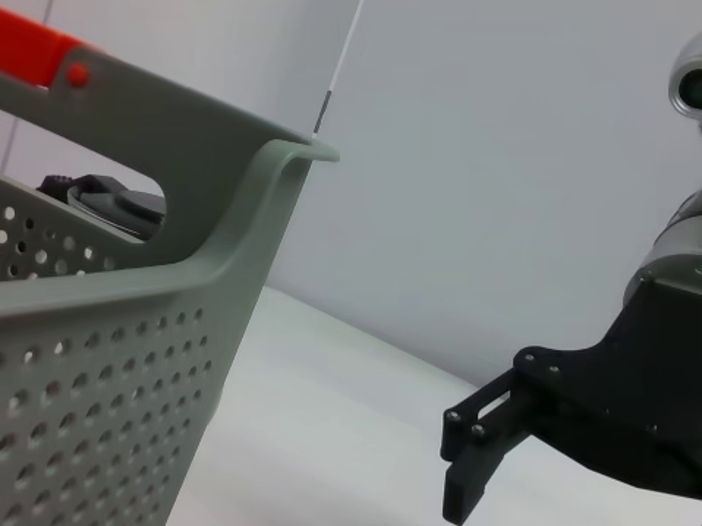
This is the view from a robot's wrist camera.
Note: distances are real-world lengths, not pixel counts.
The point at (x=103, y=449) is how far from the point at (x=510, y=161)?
65.1 centimetres.
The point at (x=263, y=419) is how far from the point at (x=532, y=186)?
38.7 centimetres.
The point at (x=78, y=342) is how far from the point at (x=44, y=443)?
2.6 centimetres.
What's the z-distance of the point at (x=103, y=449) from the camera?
23.0 centimetres.
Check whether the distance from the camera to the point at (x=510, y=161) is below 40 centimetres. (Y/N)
N.
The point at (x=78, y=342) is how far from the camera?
19.7 centimetres.
